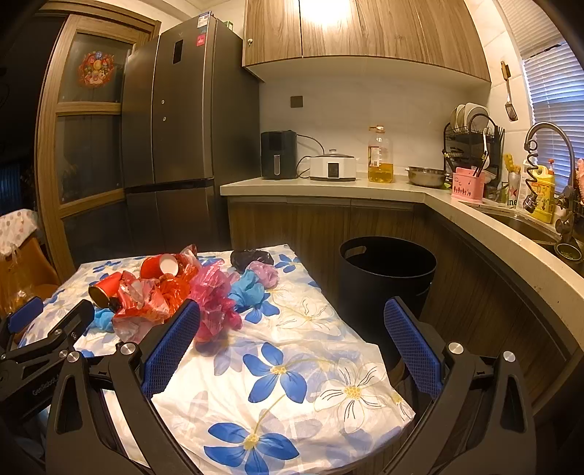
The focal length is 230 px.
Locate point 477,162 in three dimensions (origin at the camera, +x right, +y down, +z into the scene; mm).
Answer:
(1028, -420, 867)

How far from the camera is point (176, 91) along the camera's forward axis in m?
0.839

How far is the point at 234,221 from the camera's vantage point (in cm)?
114.9

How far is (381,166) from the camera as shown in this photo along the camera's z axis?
1.166m

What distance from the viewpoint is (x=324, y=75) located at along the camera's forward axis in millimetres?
1222

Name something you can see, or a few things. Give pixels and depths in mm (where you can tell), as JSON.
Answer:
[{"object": "sink", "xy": [522, 219]}, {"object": "black bin", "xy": [387, 278], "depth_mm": 361}, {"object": "kitchen counter", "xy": [365, 186], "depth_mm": 924}]

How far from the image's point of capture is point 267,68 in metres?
1.106

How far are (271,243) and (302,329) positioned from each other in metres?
0.797

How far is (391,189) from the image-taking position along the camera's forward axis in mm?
887

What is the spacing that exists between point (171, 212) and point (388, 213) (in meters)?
1.073

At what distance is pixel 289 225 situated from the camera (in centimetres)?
107.5

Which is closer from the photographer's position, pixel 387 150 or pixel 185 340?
pixel 185 340

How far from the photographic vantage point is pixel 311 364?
28.1 centimetres

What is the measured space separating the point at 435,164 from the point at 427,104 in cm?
43.4

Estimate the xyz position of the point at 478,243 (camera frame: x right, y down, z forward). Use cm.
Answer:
(48.5, 1.2, 43.4)

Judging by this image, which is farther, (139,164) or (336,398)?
(139,164)

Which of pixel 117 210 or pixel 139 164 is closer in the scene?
pixel 139 164

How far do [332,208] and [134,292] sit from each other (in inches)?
34.32
